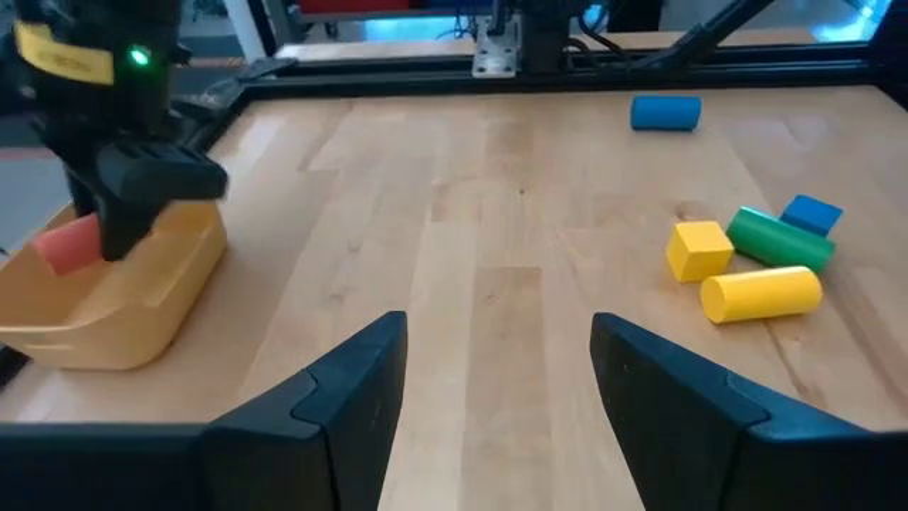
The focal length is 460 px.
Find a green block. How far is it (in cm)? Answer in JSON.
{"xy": [768, 240], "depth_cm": 31.0}
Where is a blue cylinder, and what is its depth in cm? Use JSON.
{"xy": [660, 112], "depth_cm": 44.7}
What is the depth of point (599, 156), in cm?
43.4
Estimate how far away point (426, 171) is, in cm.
43.6
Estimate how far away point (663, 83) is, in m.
0.52
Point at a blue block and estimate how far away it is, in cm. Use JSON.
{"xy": [809, 213], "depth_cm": 31.5}
